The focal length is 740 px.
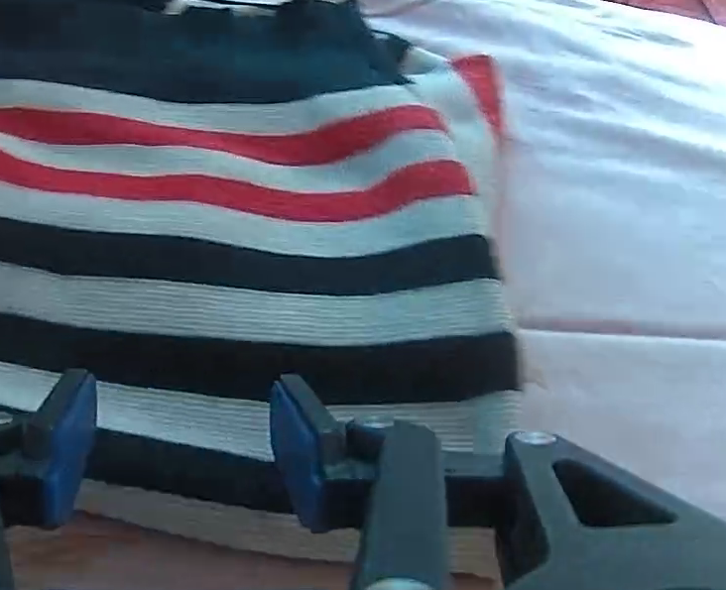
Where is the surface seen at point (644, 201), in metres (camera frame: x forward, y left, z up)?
(0.300, -0.122, 0.036)

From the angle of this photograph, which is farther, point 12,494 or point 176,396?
point 176,396

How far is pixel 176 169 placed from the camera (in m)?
0.24

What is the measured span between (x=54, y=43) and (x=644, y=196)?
281 mm

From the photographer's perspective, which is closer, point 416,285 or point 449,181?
point 416,285

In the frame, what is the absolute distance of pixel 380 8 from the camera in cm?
39.3

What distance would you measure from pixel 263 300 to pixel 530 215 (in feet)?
0.41

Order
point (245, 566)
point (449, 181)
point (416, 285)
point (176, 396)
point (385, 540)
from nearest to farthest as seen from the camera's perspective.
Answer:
1. point (385, 540)
2. point (245, 566)
3. point (176, 396)
4. point (416, 285)
5. point (449, 181)

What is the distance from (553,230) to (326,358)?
12.5 cm

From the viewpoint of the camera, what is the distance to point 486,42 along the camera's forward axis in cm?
38.3

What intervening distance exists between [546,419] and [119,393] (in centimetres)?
12.0

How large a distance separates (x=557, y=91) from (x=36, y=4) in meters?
0.27

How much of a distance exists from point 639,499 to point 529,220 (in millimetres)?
204

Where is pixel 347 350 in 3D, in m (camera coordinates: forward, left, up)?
(0.194, 0.004, -0.014)

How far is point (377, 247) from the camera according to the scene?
223mm

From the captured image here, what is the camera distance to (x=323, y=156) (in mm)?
260

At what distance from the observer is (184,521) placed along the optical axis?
0.16m

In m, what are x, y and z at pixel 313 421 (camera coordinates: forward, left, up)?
(0.110, 0.007, -0.019)

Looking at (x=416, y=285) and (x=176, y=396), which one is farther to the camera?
(x=416, y=285)

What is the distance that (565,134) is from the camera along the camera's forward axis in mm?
330

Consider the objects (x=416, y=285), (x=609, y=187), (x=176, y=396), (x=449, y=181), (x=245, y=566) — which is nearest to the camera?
(x=245, y=566)

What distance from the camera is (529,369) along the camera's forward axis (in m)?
0.22

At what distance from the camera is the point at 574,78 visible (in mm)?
365
